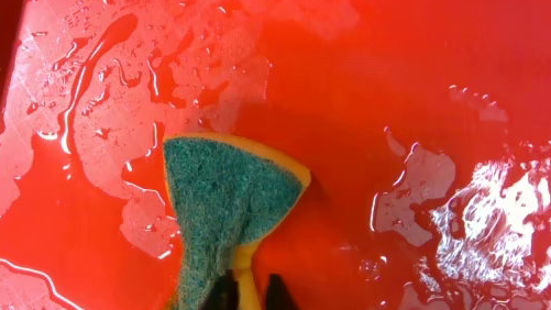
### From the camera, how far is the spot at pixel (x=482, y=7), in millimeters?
I'd estimate 164 millimeters.

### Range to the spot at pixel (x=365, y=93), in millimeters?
About 156 millimeters from the camera.

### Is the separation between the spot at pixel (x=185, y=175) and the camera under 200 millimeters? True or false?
True

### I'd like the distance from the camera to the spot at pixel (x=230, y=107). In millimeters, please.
Roughly 147 millimeters.

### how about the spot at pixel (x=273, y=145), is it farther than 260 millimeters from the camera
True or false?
False

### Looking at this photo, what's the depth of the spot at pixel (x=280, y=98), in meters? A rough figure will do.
Approximately 0.15 meters.

